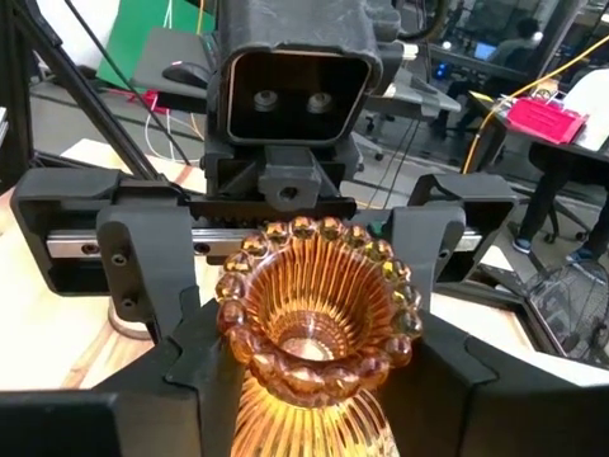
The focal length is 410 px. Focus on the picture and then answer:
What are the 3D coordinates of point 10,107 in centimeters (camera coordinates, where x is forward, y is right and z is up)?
(48.3, -36.8, 15.2)

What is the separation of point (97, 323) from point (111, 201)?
0.315m

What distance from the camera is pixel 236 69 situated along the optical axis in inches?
4.74

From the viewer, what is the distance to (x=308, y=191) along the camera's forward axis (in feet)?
0.483

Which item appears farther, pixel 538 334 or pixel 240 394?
pixel 538 334

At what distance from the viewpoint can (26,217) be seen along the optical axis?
12.6 centimetres

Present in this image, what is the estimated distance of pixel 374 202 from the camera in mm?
2810

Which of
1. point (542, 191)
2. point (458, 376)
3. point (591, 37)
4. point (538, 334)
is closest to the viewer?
point (458, 376)

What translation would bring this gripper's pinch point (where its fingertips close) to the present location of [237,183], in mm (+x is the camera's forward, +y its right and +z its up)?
(46, -27, 36)

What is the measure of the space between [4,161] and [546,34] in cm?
388.0

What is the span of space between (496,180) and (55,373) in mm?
363

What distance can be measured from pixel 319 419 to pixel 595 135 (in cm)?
243.3

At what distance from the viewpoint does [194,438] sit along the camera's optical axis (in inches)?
2.19

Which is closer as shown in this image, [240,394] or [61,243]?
[240,394]

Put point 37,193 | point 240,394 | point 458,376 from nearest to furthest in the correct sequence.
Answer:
point 458,376
point 240,394
point 37,193

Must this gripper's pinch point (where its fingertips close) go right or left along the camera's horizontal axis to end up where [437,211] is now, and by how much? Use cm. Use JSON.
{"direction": "right", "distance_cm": 4.3}

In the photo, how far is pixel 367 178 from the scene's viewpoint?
3133 millimetres

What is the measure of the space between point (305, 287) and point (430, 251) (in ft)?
0.234

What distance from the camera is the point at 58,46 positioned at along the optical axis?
452 millimetres

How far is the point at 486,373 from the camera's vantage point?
6.3 centimetres

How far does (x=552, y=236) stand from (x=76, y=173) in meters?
3.286

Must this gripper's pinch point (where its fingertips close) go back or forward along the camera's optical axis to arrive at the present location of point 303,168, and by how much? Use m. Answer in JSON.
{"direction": "forward", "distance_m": 0.037}

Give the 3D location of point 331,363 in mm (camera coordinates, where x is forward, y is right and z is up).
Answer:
(69, 4, -23)

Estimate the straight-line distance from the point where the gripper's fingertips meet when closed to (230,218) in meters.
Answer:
0.061

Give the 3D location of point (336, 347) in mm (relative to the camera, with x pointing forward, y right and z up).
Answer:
(86, 7, -25)

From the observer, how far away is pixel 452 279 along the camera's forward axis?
197 mm

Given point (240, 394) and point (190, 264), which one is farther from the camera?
point (190, 264)
